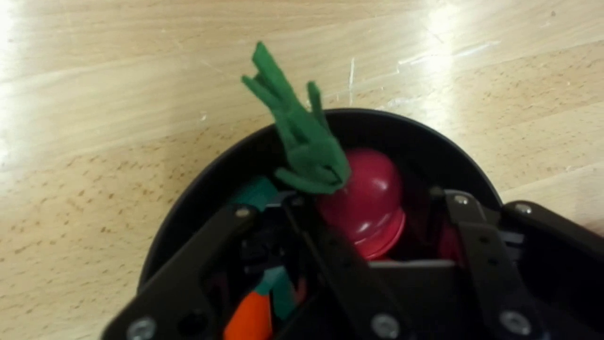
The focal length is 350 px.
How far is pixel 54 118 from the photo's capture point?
6.82 inches

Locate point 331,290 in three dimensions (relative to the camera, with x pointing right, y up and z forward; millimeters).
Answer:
(6, -26, 77)

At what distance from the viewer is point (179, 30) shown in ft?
0.604

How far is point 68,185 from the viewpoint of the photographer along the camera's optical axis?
17.6 cm

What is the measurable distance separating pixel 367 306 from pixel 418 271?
0.029 m

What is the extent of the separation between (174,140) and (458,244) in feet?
0.489

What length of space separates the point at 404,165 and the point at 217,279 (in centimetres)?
10.4

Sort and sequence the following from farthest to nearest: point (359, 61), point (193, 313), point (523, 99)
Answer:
point (523, 99), point (359, 61), point (193, 313)

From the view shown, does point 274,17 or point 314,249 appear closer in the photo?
point 314,249

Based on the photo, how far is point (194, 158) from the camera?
0.190m

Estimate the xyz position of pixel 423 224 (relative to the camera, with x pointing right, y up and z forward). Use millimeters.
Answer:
(50, -22, 145)

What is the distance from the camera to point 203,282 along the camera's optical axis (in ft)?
0.280

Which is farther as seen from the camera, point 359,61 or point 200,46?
point 359,61

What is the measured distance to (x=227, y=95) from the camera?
192 millimetres

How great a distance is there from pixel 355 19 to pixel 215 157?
11.6 cm

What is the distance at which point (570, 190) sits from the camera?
25.2 centimetres

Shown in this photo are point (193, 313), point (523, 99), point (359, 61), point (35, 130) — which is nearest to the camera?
point (193, 313)

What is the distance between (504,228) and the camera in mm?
116

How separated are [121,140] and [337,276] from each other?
0.149 metres

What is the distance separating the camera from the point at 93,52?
17.5 centimetres

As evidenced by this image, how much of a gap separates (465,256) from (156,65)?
6.70 inches

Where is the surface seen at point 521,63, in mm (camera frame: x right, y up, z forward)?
(149, 74, 236)

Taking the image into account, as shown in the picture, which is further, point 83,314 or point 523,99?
point 523,99
